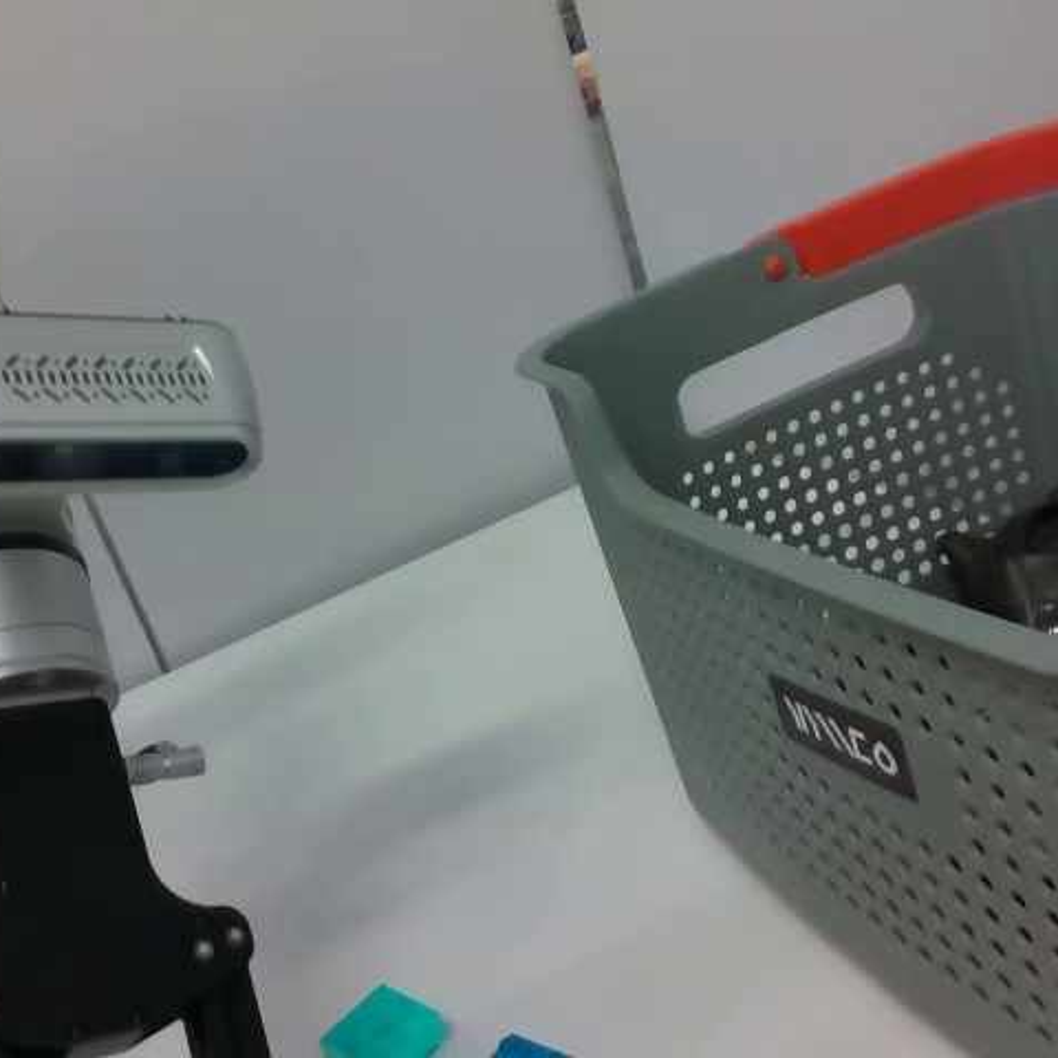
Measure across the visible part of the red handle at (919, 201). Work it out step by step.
True size ≈ 2.4 cm
Opposite edges: (908, 172), (930, 230)
Apparent size = √((930 − 908)² + (230 − 172)²) = 62 px
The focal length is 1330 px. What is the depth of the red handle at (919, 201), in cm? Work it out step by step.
Depth = focal length × true size / apparent size = 1330 × 2.4 / 62 = 51.5 cm
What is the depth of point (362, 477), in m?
0.90
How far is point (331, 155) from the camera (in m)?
0.83
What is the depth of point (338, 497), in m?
0.90
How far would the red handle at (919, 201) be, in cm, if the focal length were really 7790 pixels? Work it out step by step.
Depth = focal length × true size / apparent size = 7790 × 2.4 / 62 = 301.5 cm
